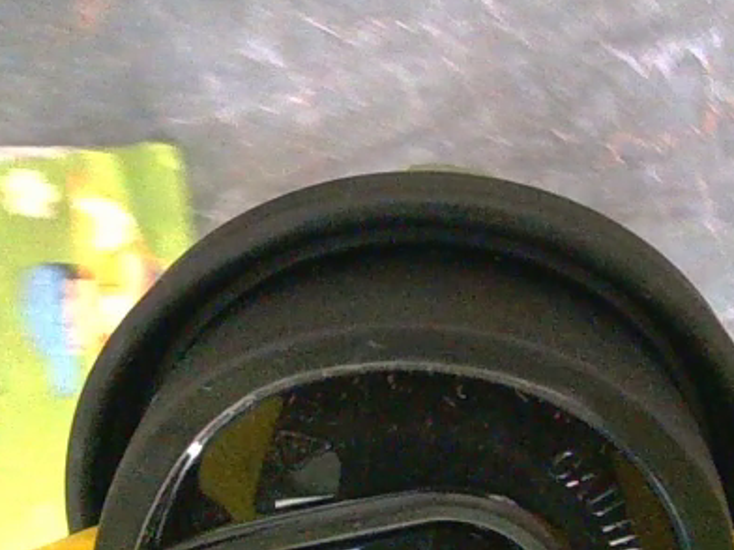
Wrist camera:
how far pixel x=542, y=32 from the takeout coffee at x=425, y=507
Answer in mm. 199mm
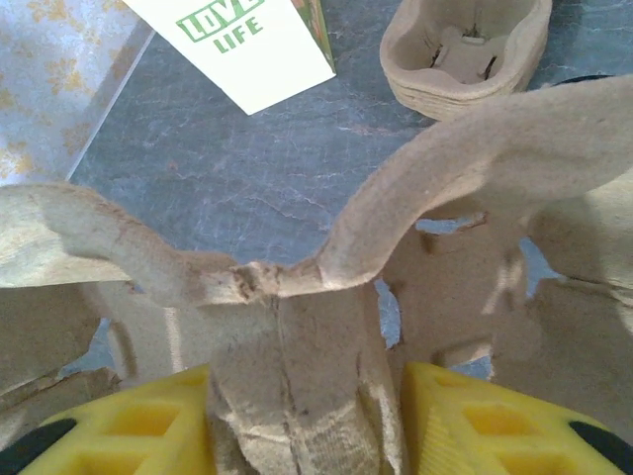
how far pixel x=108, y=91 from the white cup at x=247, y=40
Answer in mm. 354mm
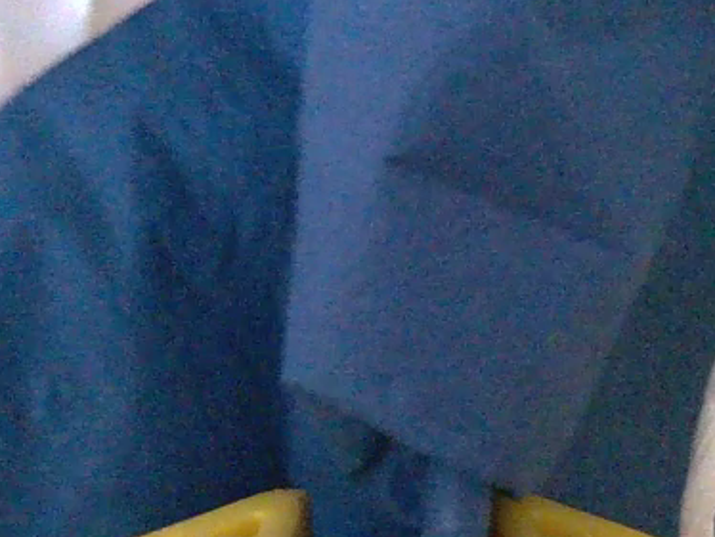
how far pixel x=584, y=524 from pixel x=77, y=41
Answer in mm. 93mm
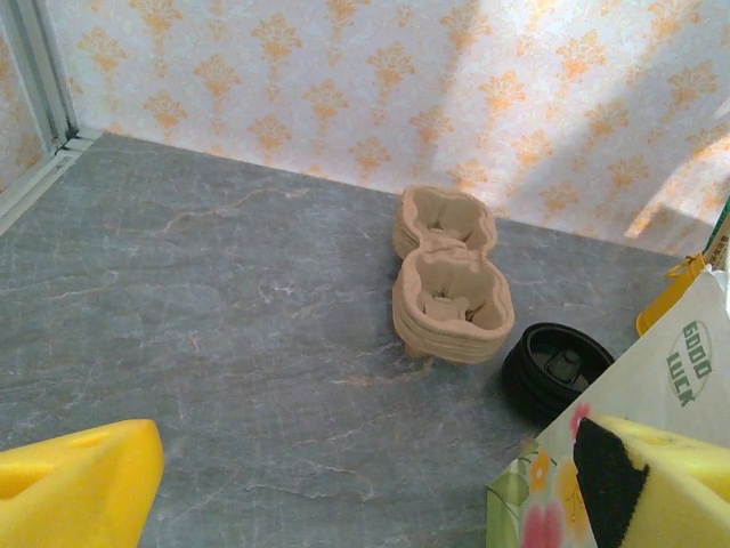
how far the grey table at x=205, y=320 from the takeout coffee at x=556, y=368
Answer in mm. 334mm
